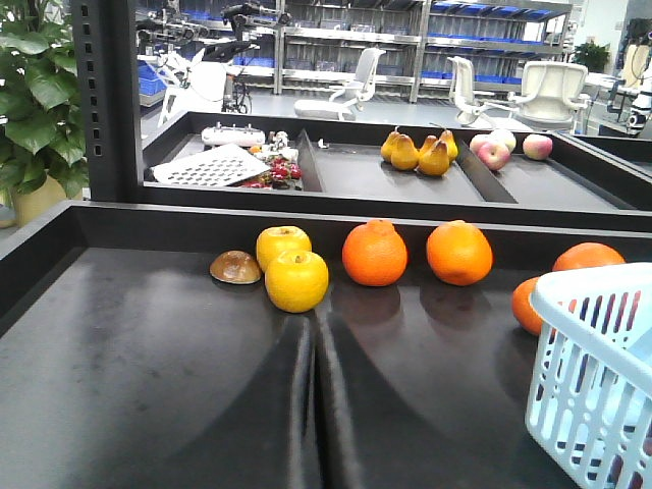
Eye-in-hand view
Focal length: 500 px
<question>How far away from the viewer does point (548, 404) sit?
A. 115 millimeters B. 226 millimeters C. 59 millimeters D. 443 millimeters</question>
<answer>D</answer>
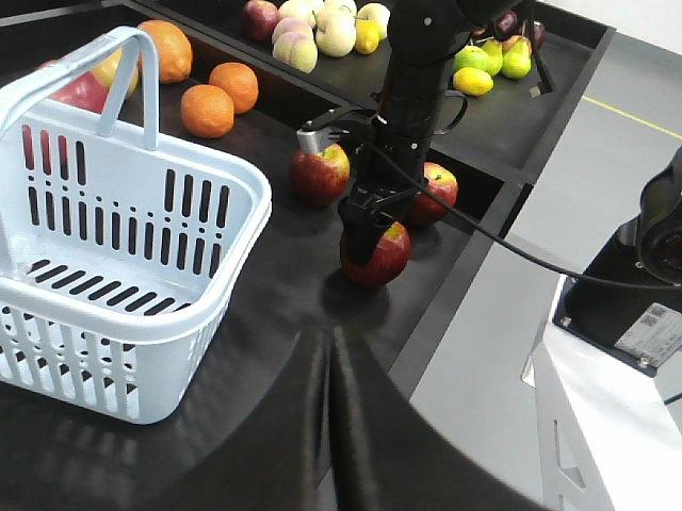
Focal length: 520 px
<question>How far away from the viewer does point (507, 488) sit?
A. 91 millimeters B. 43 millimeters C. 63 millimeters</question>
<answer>C</answer>
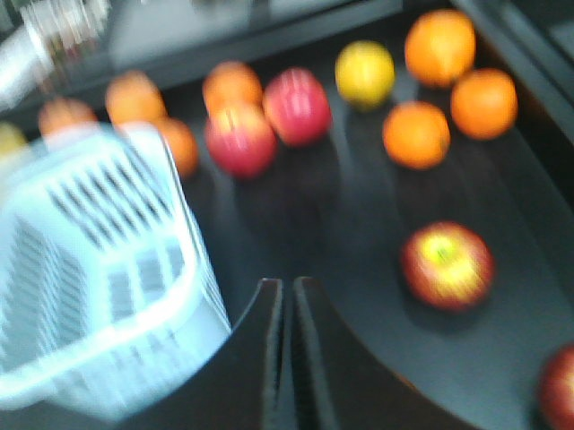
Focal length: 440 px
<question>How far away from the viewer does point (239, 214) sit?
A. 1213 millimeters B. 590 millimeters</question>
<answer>B</answer>
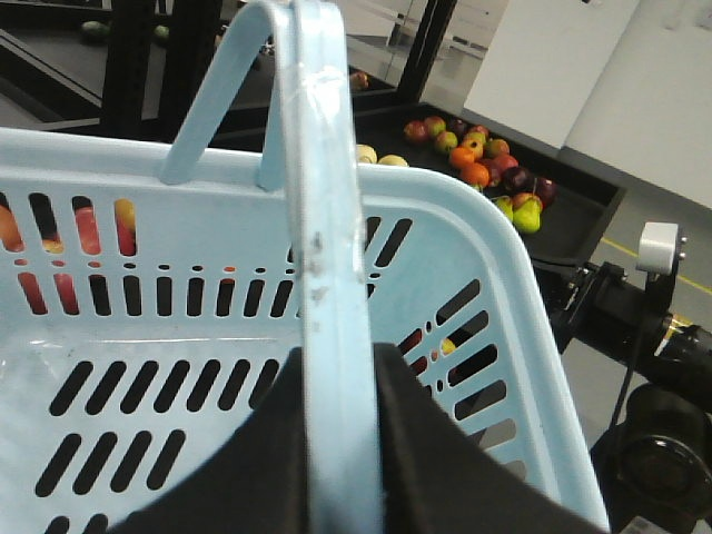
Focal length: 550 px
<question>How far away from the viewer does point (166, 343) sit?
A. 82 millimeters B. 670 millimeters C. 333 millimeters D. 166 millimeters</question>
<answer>C</answer>
